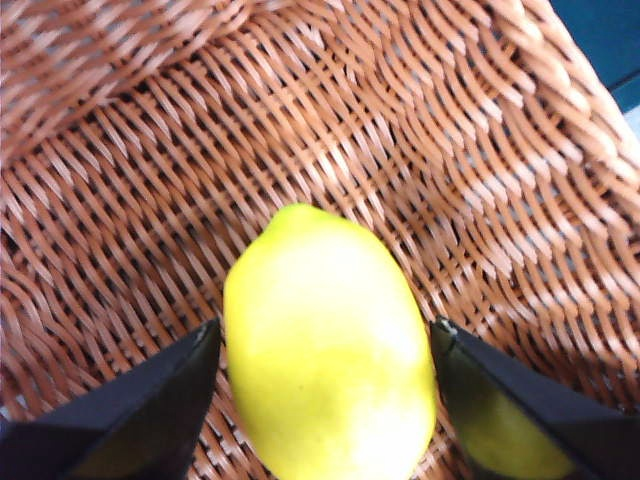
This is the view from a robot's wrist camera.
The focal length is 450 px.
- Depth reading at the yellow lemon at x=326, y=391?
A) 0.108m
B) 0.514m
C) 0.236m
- A
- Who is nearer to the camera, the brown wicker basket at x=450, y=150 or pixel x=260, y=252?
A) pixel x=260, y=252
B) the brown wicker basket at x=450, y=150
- A
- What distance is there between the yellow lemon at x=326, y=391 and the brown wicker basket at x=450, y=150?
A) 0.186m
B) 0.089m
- B
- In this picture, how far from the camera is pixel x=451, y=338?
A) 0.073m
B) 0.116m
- B
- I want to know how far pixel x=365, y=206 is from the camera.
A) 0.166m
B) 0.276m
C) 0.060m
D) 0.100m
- A
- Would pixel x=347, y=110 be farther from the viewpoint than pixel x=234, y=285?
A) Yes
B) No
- A
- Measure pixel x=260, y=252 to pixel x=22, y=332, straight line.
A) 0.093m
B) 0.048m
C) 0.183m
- A
